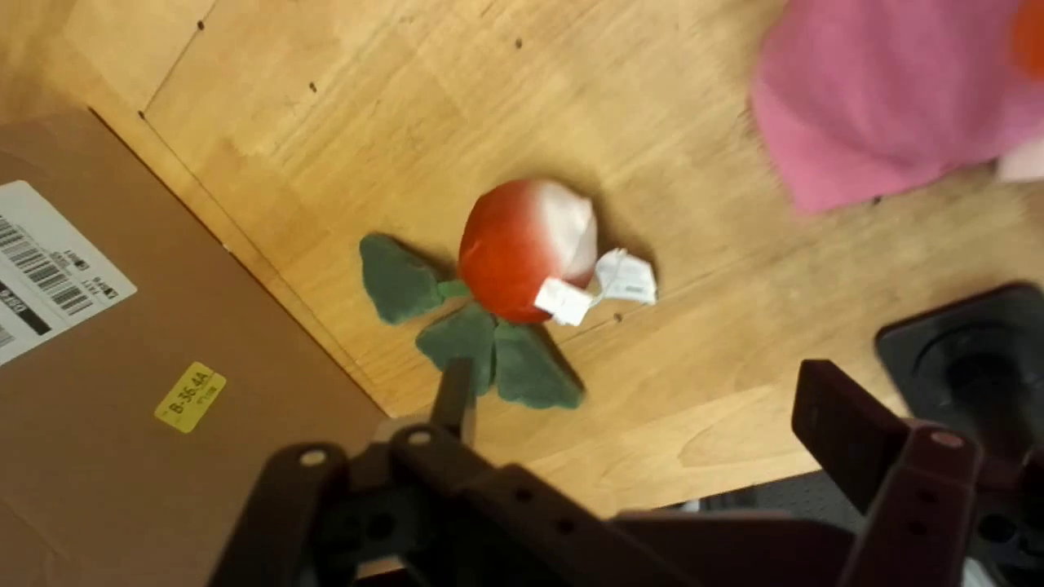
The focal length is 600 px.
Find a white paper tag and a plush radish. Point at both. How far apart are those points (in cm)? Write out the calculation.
White paper tag: pixel (63, 284), depth ≈ 38.0 cm
Plush radish: pixel (531, 229), depth ≈ 30.1 cm
Difference across the image ≈ 29.7 cm
Depth difference = 38.0 - 30.1 = 7.9 cm
Distance = √(difference across the image² + depth difference²) = √(29.7² + 7.9²) = 30.7 cm
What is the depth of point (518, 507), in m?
0.088
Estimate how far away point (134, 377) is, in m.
0.382
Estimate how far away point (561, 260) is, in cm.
30.3
